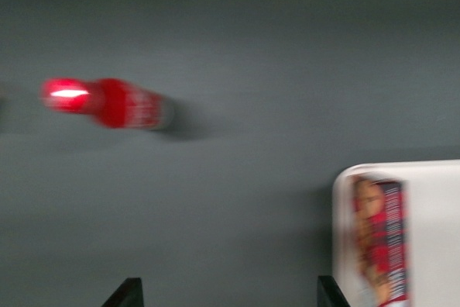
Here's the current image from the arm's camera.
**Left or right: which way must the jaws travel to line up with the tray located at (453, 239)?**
right

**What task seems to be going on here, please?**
The gripper seems to be picking up or placing items on the table.

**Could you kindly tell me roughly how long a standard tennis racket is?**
About 69 cm (27 inches)

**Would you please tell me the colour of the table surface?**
The table surface is dark grey.

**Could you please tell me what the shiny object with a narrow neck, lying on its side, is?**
A bottle

